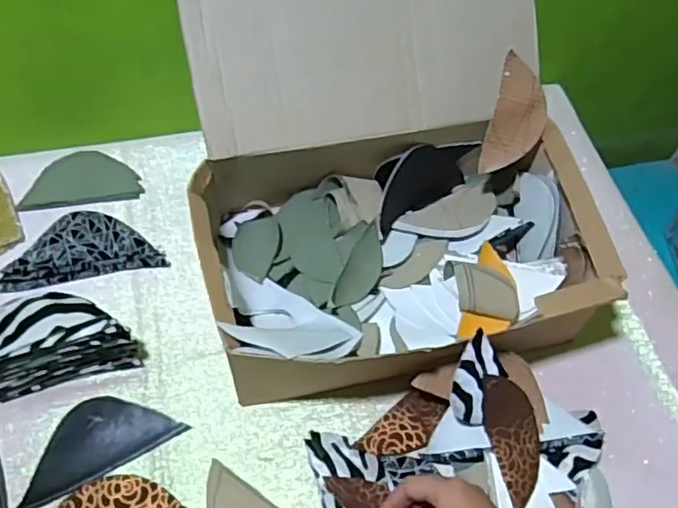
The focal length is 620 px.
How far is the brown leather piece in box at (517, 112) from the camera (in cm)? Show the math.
Endpoints: (515, 52), (481, 175)
Physical size: about 12.1 cm
Size in pixels = sqrt((515 - 481)^2 + (175 - 52)^2) = 128 px
Depth = focal length * physical size / size in pixels = 620 * 12.1 / 128 = 58.6 cm
